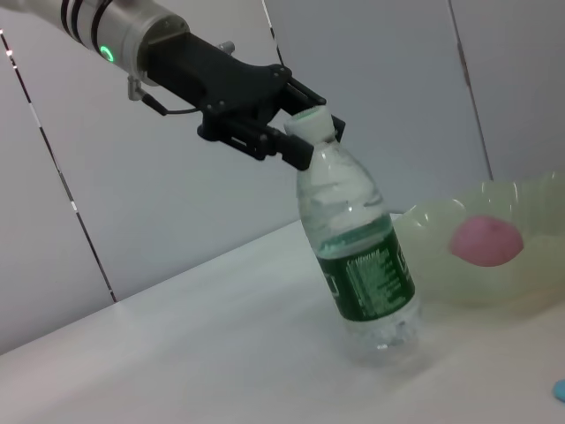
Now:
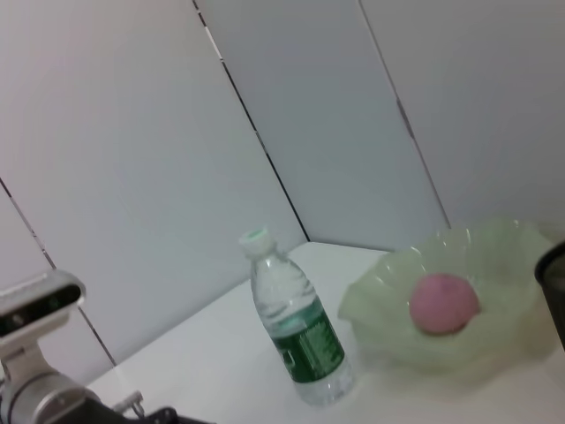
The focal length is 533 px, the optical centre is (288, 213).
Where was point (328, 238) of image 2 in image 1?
hidden
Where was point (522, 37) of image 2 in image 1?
out of view
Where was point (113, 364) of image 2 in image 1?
[113, 300]
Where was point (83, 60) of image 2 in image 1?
out of view
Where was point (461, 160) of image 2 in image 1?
[519, 106]
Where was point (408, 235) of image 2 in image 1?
[443, 197]
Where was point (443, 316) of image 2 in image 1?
[488, 256]
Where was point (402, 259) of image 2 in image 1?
[442, 207]
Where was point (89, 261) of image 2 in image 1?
[107, 192]
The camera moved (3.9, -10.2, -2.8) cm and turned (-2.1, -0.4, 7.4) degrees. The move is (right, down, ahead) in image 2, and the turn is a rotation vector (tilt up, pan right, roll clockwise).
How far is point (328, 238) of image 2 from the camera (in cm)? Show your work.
Match in image 1: hidden, so can't triangulate
Depth by eye ≈ 93.7 cm
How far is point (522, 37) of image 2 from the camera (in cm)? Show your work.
Match in image 1: out of view, so can't triangulate
Depth by eye ≈ 44.7 cm
